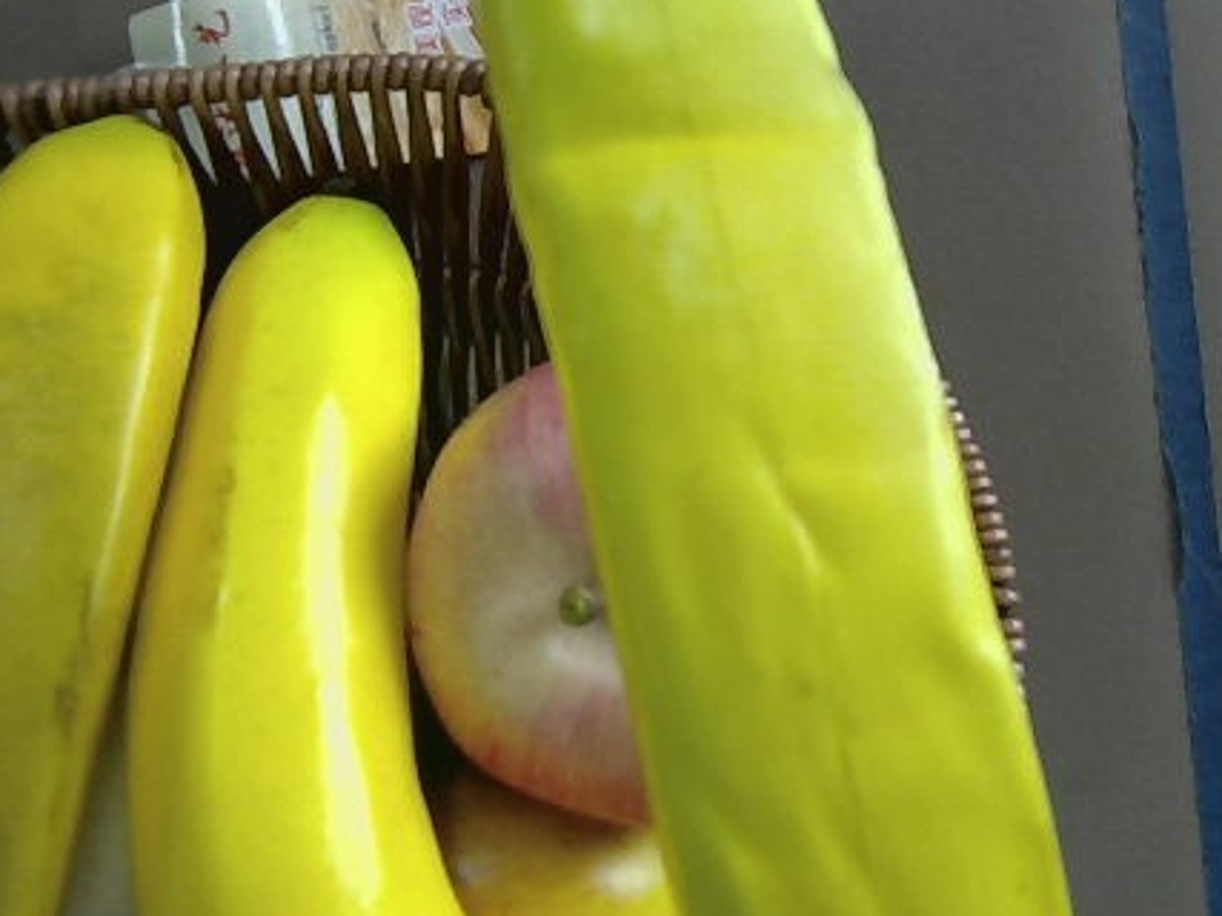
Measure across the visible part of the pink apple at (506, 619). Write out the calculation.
Real span ≈ 6.1 cm
Edges: (463, 421), (547, 801)
Apparent span = √((547 − 463)² + (801 − 421)²) = 389 px
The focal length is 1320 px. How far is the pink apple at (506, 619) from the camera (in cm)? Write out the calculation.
Distance from the camera = focal length × real span / apparent span = 1320 × 6.1 / 389 = 20.7 cm
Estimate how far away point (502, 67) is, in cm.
13.9
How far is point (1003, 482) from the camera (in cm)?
28.1
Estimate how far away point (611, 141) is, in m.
0.133
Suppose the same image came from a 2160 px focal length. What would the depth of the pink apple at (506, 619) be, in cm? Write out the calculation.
Distance from the camera = focal length × real span / apparent span = 2160 × 6.1 / 389 = 33.9 cm
